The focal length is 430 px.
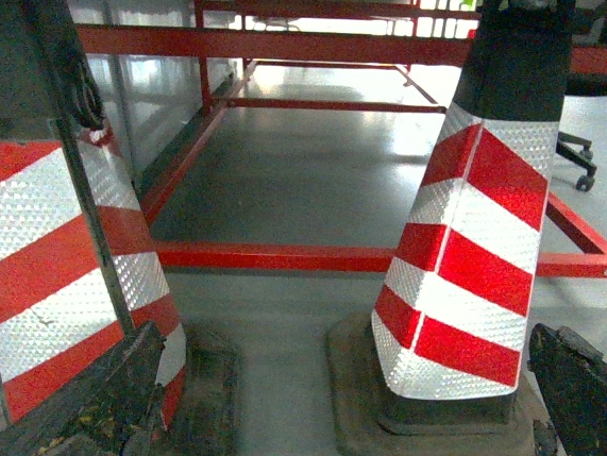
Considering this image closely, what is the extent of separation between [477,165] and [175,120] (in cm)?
136.9

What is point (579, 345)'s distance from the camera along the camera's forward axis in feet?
0.340

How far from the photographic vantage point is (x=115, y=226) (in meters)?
0.464

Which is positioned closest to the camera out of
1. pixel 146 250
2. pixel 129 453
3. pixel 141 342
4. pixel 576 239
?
pixel 129 453

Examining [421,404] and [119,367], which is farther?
[421,404]

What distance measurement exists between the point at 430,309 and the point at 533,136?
24.7cm

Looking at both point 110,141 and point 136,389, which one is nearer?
point 136,389

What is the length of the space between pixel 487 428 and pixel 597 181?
1385 millimetres

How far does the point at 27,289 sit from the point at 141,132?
97.1 cm

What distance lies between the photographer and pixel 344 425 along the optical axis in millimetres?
658

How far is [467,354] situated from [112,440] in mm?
599

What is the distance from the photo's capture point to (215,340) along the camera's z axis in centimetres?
75.9

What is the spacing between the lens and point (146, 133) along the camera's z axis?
1.340 metres

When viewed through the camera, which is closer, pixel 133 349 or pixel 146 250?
pixel 133 349

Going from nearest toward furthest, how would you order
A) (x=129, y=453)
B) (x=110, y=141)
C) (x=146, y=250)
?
(x=129, y=453), (x=110, y=141), (x=146, y=250)

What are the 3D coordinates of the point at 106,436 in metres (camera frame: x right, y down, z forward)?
(-0.035, 0.037, 0.075)

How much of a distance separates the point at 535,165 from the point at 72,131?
0.493 meters

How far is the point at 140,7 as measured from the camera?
4.265 ft

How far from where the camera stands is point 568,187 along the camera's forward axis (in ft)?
5.128

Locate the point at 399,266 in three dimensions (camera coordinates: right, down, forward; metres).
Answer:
(0.147, 0.059, 0.659)

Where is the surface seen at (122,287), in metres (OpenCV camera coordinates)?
(-0.196, 0.065, 0.466)

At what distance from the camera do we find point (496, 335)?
58.7 cm

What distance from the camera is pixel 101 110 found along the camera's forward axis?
17.72 inches
